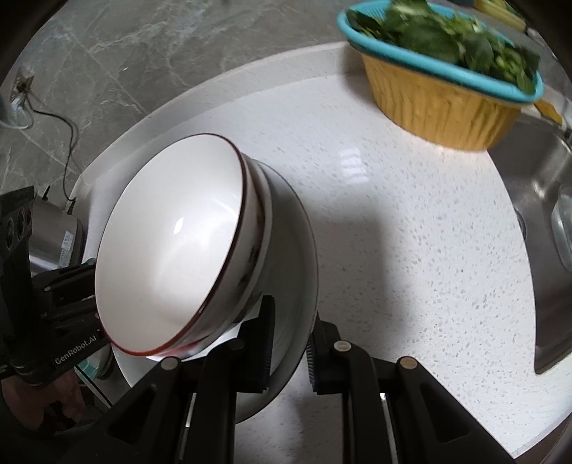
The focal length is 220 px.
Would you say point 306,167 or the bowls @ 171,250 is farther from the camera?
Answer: Point 306,167
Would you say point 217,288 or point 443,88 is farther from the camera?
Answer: Point 443,88
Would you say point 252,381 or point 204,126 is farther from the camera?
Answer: Point 204,126
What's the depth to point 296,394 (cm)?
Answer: 15.5 centimetres
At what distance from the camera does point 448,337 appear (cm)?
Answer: 13.4 centimetres
